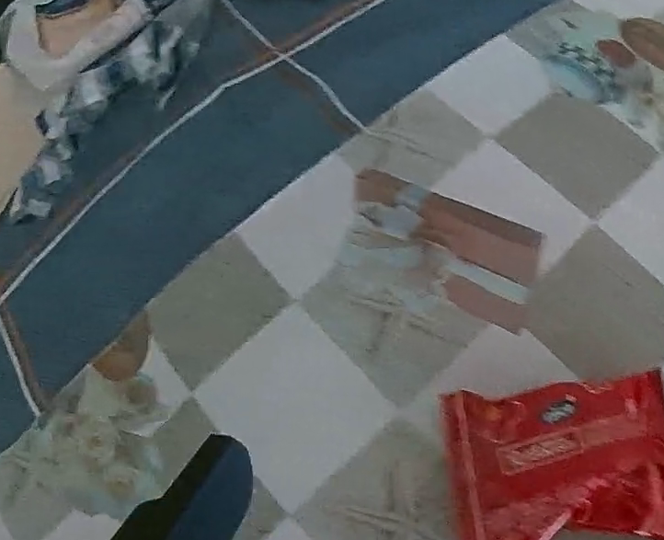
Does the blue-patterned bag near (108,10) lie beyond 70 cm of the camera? No
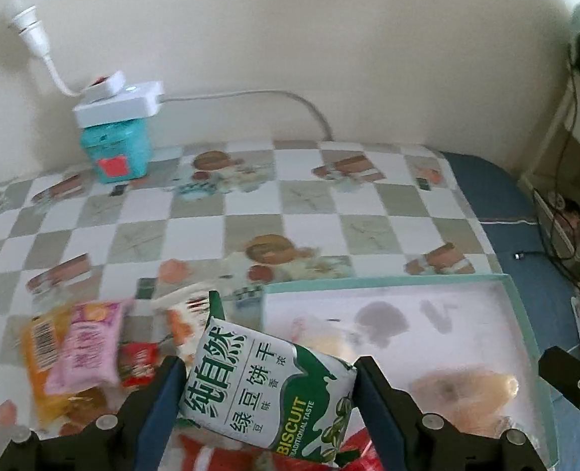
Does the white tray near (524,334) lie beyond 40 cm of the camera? No
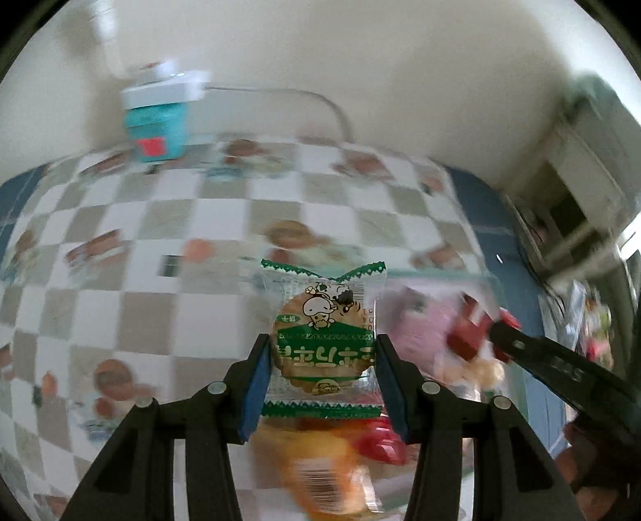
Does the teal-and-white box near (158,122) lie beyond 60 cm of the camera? No
